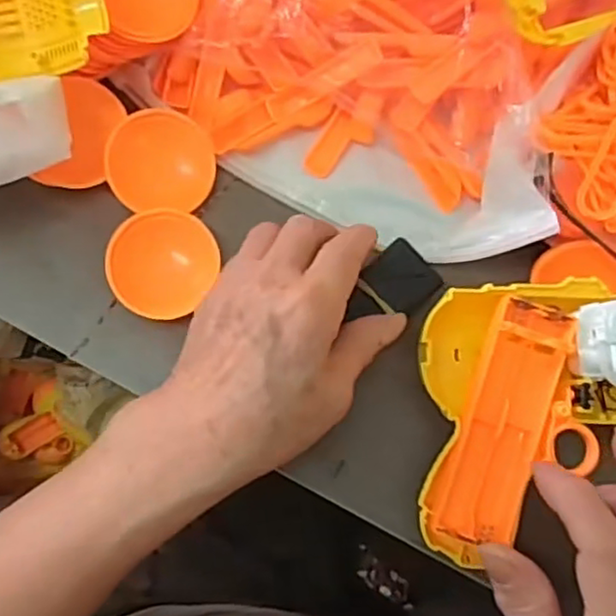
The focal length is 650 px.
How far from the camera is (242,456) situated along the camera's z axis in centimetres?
24.3

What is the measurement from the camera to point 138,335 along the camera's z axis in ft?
1.052

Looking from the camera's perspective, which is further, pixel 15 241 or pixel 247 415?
pixel 15 241

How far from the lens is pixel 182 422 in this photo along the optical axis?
0.248m

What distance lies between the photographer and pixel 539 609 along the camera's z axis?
0.835 feet

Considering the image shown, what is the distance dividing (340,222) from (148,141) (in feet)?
0.348

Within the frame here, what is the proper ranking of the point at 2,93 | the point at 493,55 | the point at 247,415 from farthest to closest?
the point at 493,55
the point at 2,93
the point at 247,415

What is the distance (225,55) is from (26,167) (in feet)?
0.385

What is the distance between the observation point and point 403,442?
32.4 centimetres

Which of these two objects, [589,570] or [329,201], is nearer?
[589,570]

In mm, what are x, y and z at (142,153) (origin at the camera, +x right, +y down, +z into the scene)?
(-83, -77, 319)

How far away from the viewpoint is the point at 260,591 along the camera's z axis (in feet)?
1.377

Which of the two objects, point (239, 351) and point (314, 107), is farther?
point (314, 107)

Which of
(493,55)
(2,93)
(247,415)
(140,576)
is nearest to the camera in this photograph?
(247,415)

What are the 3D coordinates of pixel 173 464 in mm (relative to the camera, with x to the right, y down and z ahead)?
(-51, 59, 243)

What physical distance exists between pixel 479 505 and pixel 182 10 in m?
0.272

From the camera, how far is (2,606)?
9.61 inches

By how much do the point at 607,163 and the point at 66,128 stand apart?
0.864 ft

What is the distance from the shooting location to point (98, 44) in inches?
11.92

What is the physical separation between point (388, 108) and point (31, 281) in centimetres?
20.6

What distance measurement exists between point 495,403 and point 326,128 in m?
0.163

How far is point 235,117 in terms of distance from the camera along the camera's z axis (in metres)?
0.344

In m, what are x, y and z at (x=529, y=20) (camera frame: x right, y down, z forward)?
(0.101, -0.133, 0.313)
